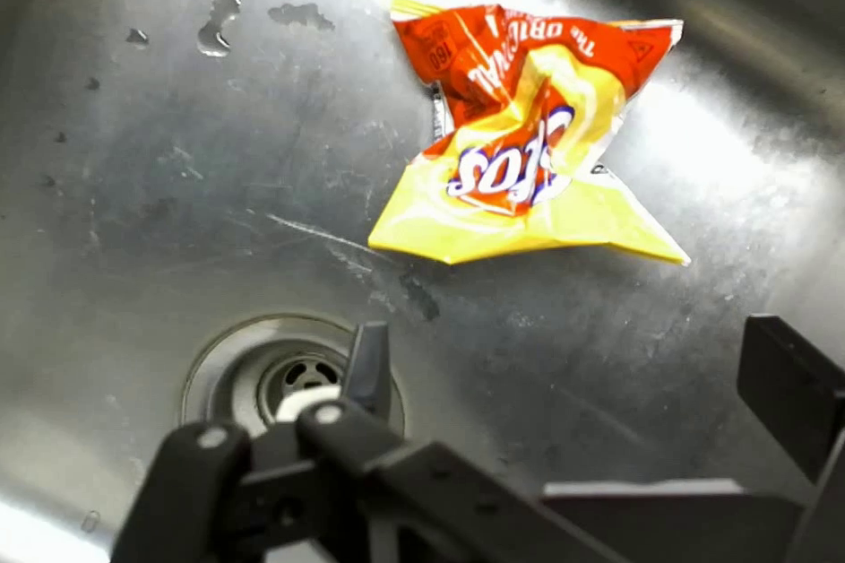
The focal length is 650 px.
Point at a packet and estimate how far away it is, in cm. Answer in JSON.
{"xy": [526, 150], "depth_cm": 24.9}
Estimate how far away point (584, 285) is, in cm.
31.9
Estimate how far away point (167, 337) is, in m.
0.326
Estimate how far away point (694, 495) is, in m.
0.092
